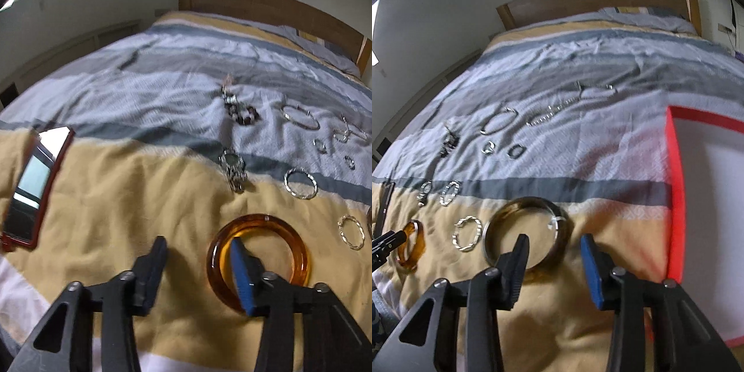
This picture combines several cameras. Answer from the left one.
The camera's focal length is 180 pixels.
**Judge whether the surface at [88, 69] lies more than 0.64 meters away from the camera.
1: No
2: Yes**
1

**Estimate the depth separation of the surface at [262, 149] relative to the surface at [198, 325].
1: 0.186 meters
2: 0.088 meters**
2

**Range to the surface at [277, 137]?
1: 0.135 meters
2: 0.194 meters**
2

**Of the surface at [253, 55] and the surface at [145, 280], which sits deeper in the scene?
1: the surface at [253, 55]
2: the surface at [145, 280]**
1

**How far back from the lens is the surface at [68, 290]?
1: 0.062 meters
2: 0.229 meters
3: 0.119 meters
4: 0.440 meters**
1

